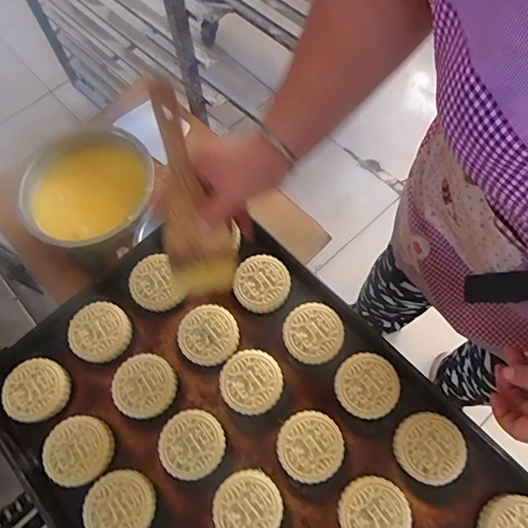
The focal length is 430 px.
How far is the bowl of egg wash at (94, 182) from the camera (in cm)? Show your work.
Edges: (19, 190), (151, 190)
Actual size across the view: about 22.7 cm
Size in pixels = 151 - 19 = 132 px
Depth = focal length * actual size / size in pixels = 430 * 22.7 / 132 = 73.9 cm
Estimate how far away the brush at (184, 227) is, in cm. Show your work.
Edges: (156, 76), (221, 291)
Actual size across the view: about 23.4 cm
Size in pixels = sqrt((221 - 156)^2 + (291 - 76)^2) = 225 px
Depth = focal length * actual size / size in pixels = 430 * 23.4 / 225 = 44.7 cm
